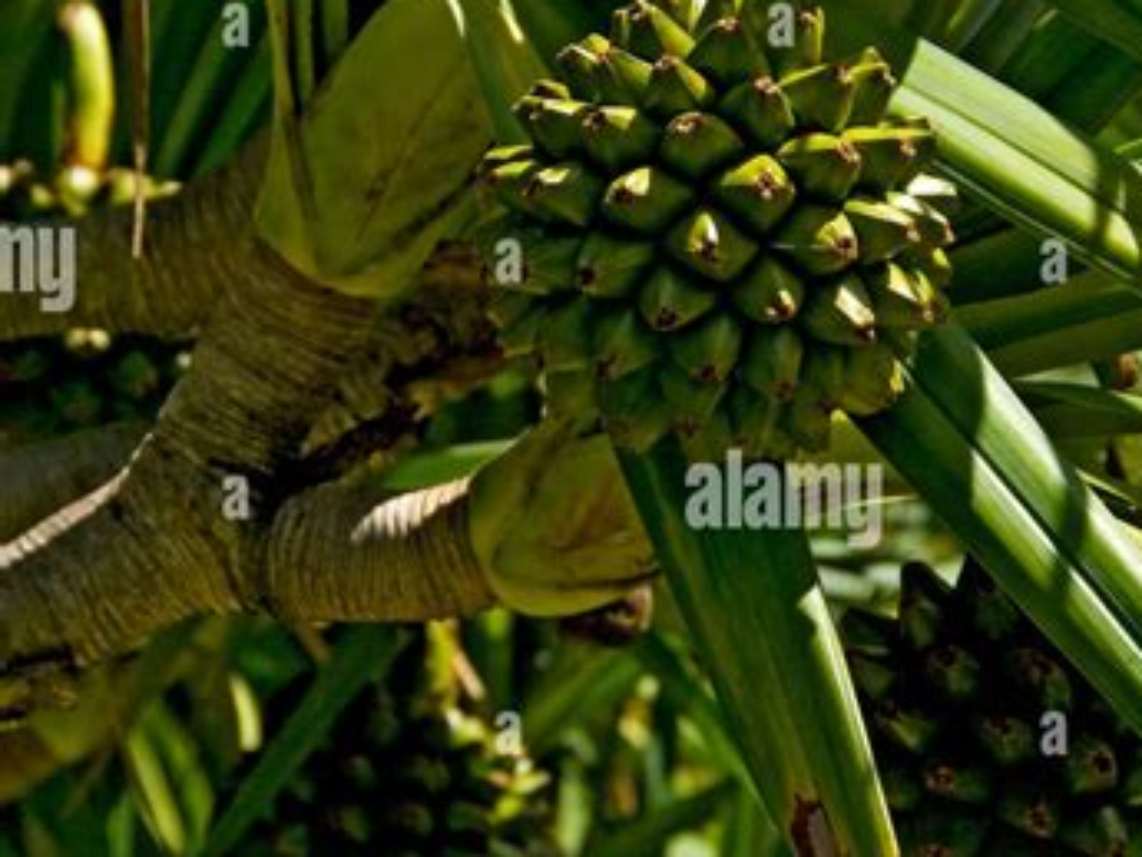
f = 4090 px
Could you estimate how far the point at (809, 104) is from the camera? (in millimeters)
1382 millimeters.
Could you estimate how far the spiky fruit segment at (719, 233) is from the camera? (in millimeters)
1379 millimeters.
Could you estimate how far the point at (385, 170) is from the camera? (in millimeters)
1542 millimeters.
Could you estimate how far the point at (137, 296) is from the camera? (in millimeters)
1812 millimeters.
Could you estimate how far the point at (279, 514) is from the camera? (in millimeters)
1674 millimeters.
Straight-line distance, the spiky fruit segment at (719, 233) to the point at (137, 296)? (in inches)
20.0 inches.
